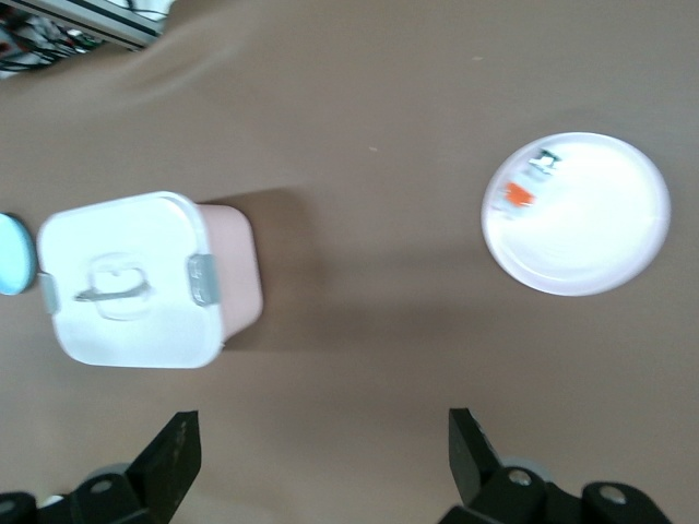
I want to know how far the surface at (x=14, y=379) is from the surface at (x=203, y=47). Report lengths in centimetres. Round it.
94cm
What distance separates the surface at (x=478, y=338) from the camera? Report lengths in centimetres. Round it.
56cm
Can you measure the surface at (x=281, y=476) to the surface at (x=634, y=52)? Report lengths in centimetres. Round it.
78cm
If you measured from the camera, how much farther would the surface at (x=14, y=379) be than the surface at (x=281, y=476)? Report lengths in centimetres. Round it.
30cm
Is the distance from the camera to the surface at (x=54, y=406) smaller than the distance from the camera to the surface at (x=582, y=215)? (Y/N)
N
i need the depth for the surface at (x=203, y=47)
Report lengths in centimetres. Round it.
66cm
Any idea how far the surface at (x=478, y=338) is from the surface at (x=582, y=215)? Report lengths in centimetres. Round it.
20cm
